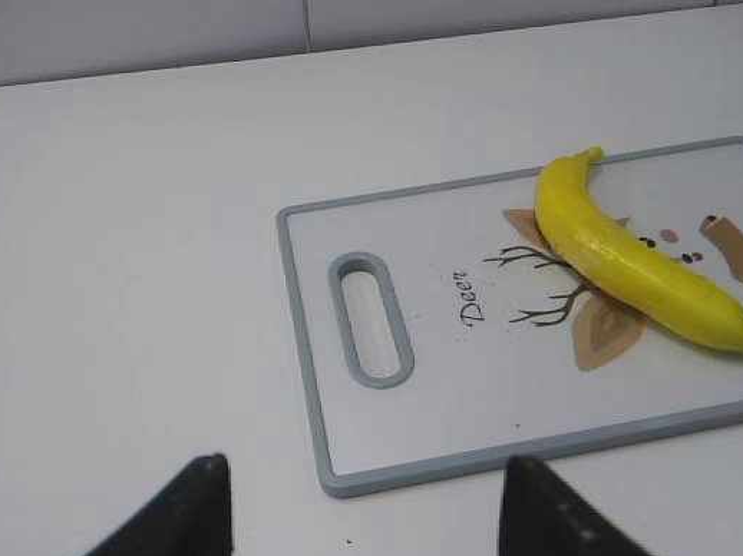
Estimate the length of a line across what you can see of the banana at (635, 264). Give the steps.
Real span ~ 16.1 cm
Edge pixels: (547, 165), (710, 347)
Span in the image = sqrt((710 - 547)**2 + (347 - 165)**2) = 244 px
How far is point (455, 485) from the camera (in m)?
0.38
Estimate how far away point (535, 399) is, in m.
0.40
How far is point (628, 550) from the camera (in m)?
0.09
